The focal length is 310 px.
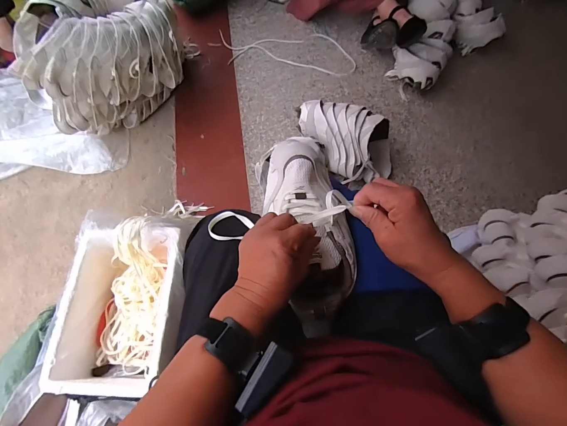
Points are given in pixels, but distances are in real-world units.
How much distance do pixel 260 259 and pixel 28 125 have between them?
1.154 meters

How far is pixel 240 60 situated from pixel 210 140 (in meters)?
0.346

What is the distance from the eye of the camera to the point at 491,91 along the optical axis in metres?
1.127

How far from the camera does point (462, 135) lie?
3.416ft

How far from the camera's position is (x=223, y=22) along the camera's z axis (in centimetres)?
118.3

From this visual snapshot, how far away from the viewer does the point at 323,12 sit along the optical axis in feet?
4.097

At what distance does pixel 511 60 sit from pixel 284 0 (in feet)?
3.005

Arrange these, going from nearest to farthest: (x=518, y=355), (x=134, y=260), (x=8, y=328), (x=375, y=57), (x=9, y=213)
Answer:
(x=518, y=355), (x=134, y=260), (x=8, y=328), (x=9, y=213), (x=375, y=57)

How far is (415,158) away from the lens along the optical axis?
989mm

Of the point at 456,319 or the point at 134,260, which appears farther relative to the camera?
the point at 134,260

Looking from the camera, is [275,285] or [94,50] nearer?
[275,285]

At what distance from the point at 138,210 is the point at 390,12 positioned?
101.4 cm

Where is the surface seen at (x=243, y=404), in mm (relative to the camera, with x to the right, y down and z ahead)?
(-37, 178, 288)

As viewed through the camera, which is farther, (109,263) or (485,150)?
(485,150)

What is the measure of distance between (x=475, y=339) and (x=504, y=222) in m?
0.655

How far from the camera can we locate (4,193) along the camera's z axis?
0.979m

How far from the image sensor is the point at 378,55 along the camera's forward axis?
1.152 meters

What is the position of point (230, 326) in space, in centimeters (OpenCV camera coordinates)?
(-5.2, 11.2, 30.5)

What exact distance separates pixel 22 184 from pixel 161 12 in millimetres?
702

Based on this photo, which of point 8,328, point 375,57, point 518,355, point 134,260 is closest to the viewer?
point 518,355

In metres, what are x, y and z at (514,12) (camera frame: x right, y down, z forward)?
(0.986, -0.853, 1.315)

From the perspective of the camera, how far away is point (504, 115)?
1.077 metres

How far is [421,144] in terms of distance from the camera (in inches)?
40.08
